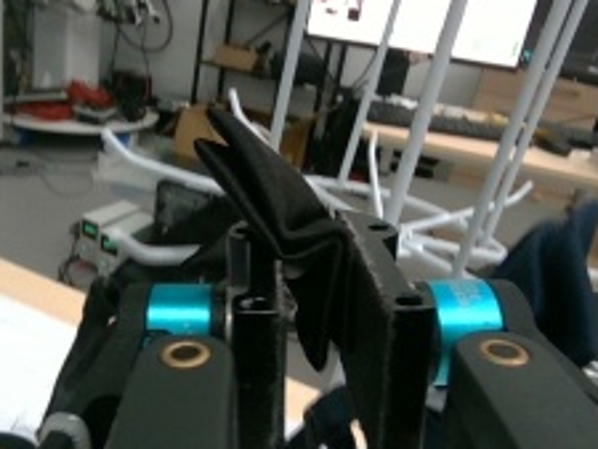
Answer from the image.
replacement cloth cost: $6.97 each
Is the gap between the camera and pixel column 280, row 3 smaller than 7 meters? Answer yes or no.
Yes.
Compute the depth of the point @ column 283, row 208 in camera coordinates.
Somewhere near 0.1 meters.
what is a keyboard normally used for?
it's used for typing on a computer.
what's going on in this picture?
a robot gripper is holding a piece of black fabric in front of a white metal rack, in a cluttered room with desks and a screen.
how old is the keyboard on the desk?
can't tell from the photo
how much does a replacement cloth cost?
$6.97 each
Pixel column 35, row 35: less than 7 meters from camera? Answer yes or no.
Yes.
